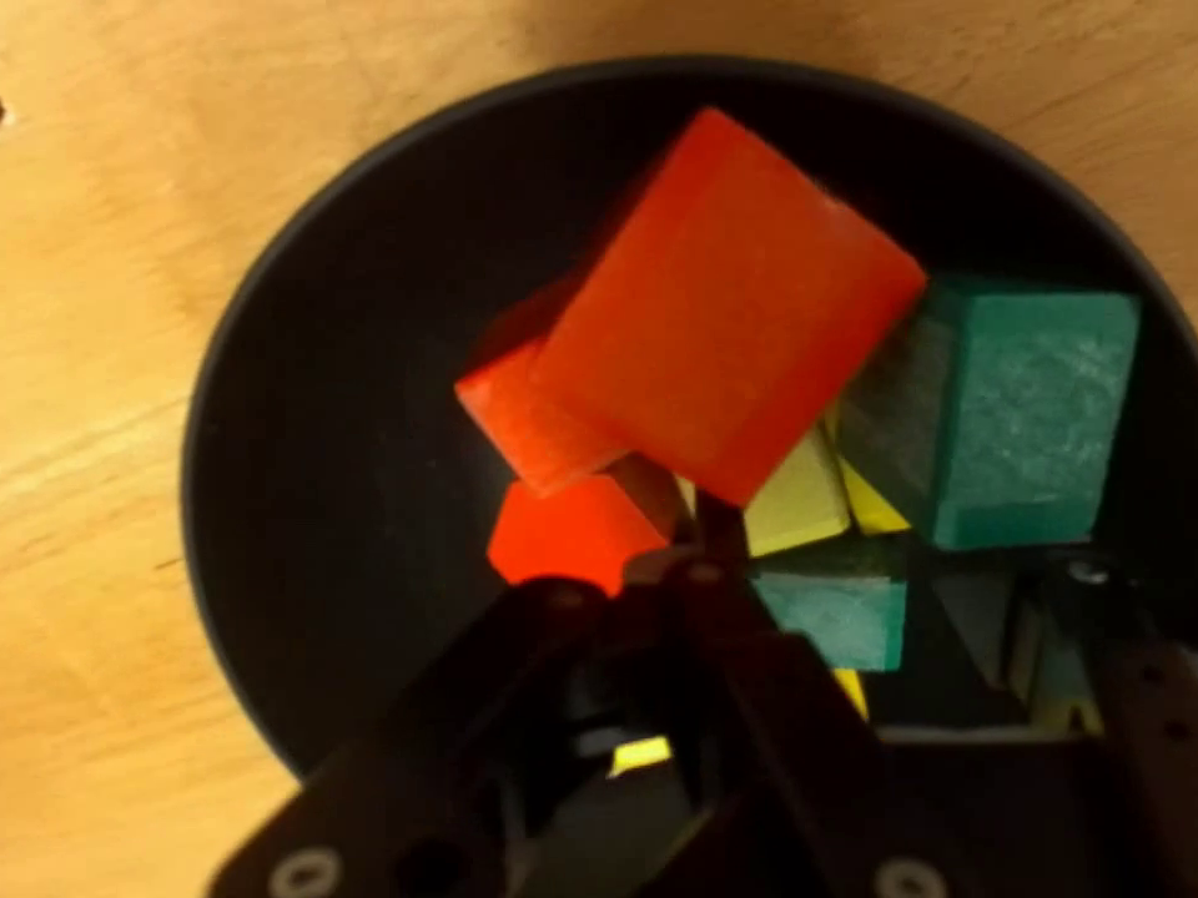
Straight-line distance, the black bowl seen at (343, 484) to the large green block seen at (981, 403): 130 millimeters.
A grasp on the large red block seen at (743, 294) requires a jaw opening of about 39 millimeters.
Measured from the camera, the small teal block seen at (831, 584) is 166 millimeters away.
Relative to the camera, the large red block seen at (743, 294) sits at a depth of 124 millimeters.
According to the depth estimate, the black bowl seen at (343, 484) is 190 millimeters from the camera.
